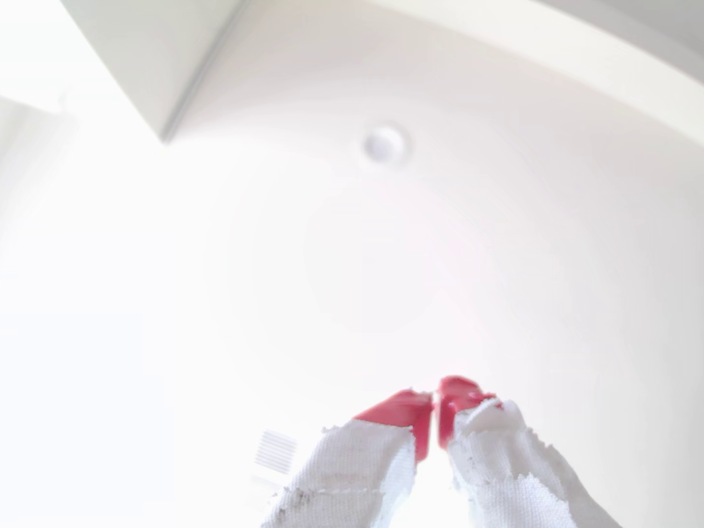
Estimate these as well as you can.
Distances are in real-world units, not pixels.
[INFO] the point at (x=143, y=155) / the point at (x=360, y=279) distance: 13 cm
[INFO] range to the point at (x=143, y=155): 30 cm
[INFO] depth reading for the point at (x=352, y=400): 28 cm
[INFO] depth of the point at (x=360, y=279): 29 cm
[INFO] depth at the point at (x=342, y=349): 29 cm
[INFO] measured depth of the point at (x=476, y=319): 29 cm
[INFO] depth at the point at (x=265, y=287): 29 cm
